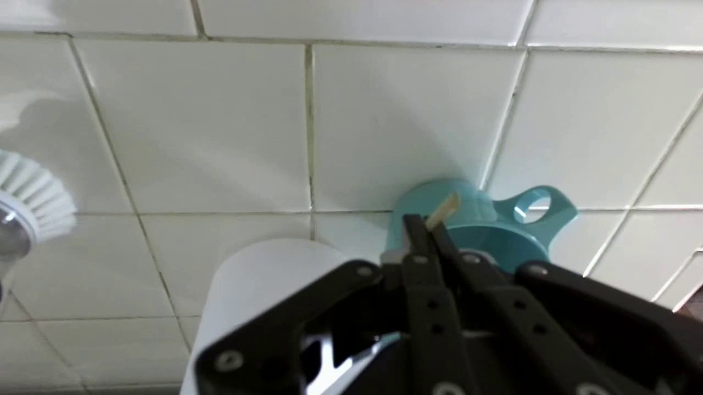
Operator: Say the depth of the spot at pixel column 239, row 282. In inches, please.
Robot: About 10.2 inches.
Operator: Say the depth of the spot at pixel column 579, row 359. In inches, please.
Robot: About 3.0 inches.
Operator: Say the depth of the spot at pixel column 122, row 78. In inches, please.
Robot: About 8.1 inches.
